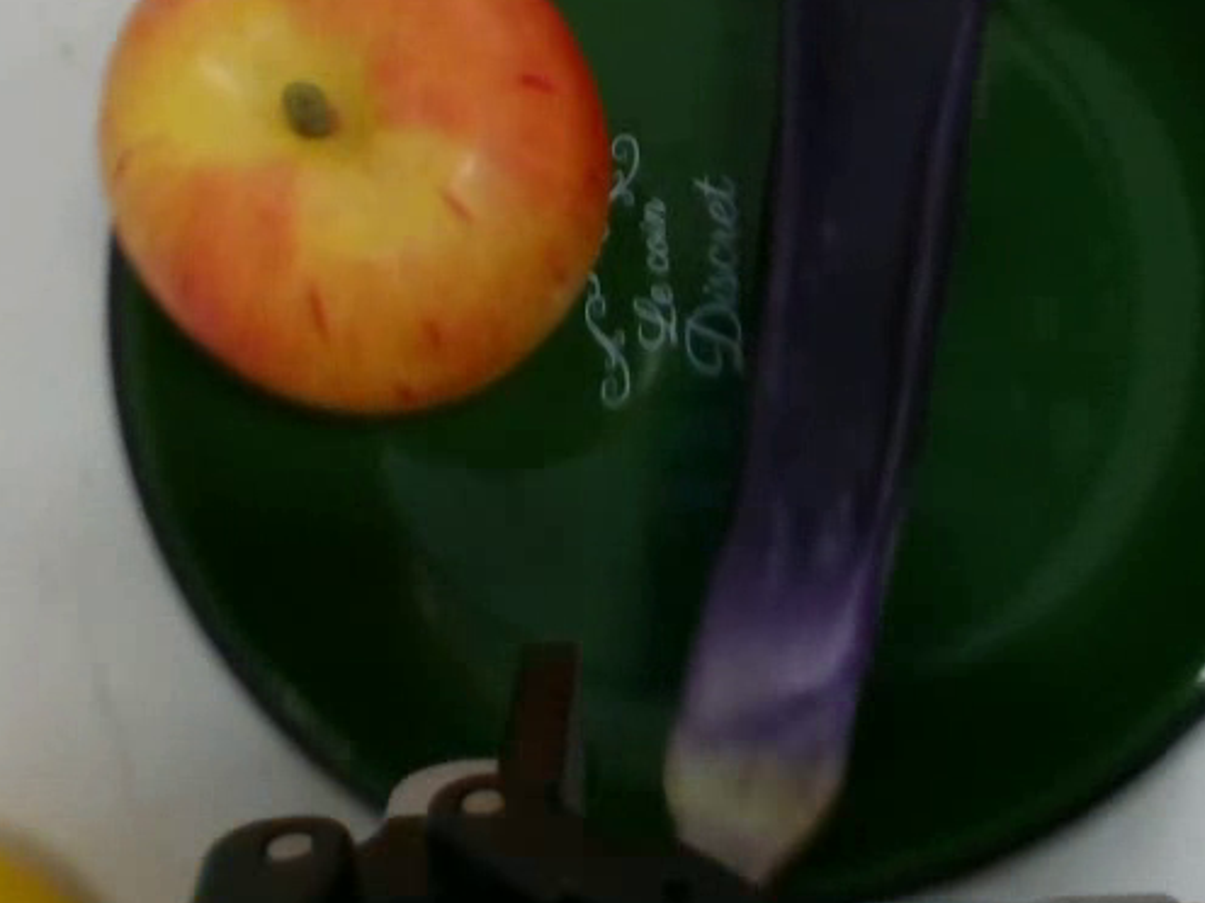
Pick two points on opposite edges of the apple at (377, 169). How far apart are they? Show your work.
Actual size ≈ 7.9 cm
Edges: (103, 169), (608, 169)
Size in the image = 608 - 103 = 505 px
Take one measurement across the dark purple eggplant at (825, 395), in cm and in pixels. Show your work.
Actual size ≈ 2.5 cm
Edges: (755, 385), (920, 410)
Size in the image = sqrt((920 - 755)^2 + (410 - 385)^2) = 167 px
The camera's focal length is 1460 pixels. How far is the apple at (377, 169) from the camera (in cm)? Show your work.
Distance from the camera = focal length * actual size / size in the image = 1460 * 7.9 / 505 = 22.8 cm
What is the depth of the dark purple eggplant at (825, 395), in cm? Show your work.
Distance from the camera = focal length * actual size / size in the image = 1460 * 2.5 / 167 = 21.9 cm
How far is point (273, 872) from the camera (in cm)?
12.5
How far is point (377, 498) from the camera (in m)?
0.267
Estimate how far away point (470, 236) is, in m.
0.224
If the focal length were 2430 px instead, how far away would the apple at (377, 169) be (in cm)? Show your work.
Distance from the camera = focal length * actual size / size in the image = 2430 * 7.9 / 505 = 38.0 cm
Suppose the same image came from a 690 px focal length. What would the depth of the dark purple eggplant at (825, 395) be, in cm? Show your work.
Distance from the camera = focal length * actual size / size in the image = 690 * 2.5 / 167 = 10.3 cm
